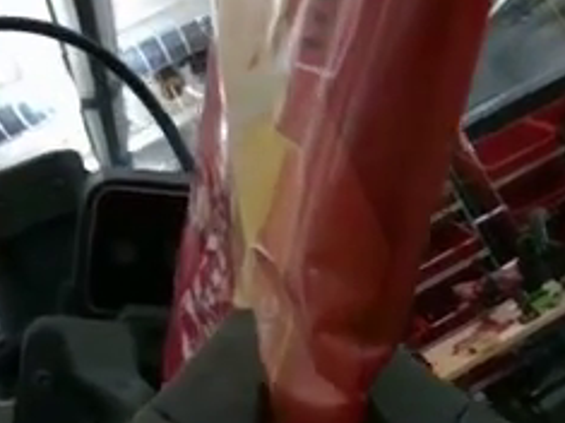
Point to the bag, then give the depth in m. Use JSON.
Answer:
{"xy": [357, 56], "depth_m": 0.075}

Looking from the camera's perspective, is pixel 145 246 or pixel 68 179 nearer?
pixel 145 246

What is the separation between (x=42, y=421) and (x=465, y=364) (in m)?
2.987

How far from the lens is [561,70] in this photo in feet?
17.433

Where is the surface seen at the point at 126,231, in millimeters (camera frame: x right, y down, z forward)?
(-51, 7, 250)

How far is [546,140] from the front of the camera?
4.924 meters

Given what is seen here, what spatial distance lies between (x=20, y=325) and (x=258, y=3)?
0.726ft

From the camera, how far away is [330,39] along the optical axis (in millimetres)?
82

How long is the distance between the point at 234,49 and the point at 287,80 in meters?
0.028

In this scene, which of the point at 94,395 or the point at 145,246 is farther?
the point at 145,246

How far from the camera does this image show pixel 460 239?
470.2 cm

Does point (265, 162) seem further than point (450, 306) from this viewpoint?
No

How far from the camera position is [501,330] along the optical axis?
10.567 ft

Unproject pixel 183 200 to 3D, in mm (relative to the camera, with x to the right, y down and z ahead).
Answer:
(-33, -4, 251)

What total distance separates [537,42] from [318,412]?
5.663 m

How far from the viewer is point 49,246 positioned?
0.979 ft

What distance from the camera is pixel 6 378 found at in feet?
0.749

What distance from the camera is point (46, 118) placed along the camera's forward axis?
416.8 centimetres
